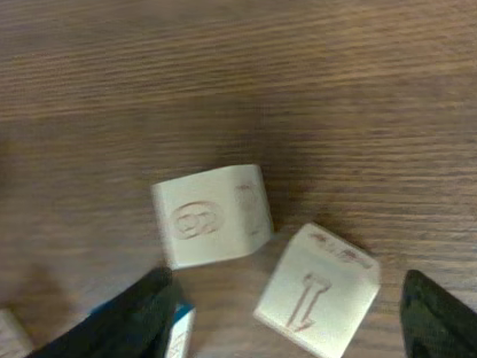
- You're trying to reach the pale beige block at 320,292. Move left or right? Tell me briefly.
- From the hand's current position, the pale beige block at 320,292 is to the right.
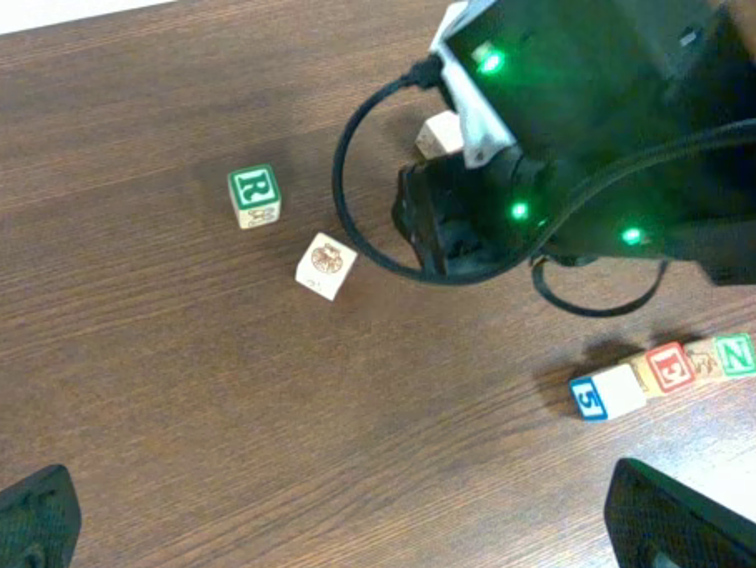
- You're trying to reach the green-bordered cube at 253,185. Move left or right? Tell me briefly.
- From the hand's current position, the green-bordered cube at 253,185 is to the left.
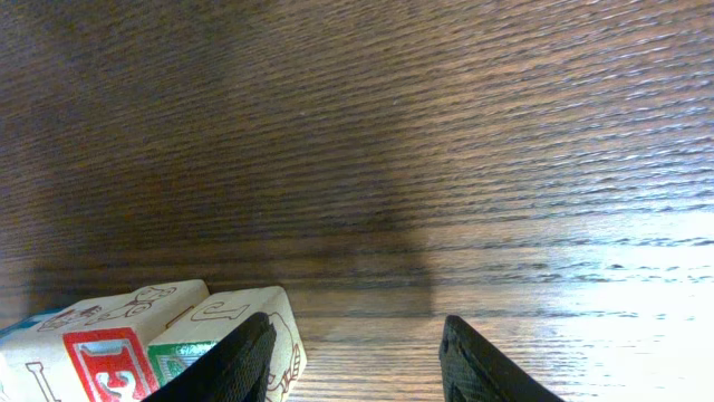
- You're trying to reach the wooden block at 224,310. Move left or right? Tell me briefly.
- From the hand's current position, the wooden block at 224,310 is to the left.
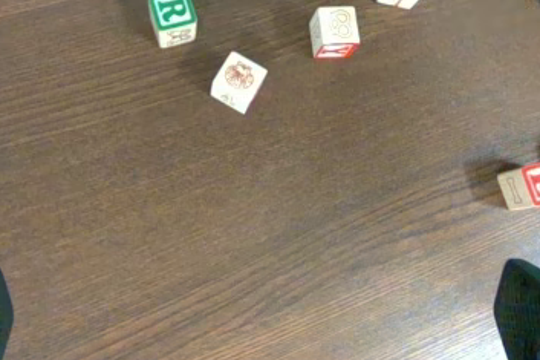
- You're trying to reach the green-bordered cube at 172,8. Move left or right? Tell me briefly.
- From the hand's current position, the green-bordered cube at 172,8 is to the left.
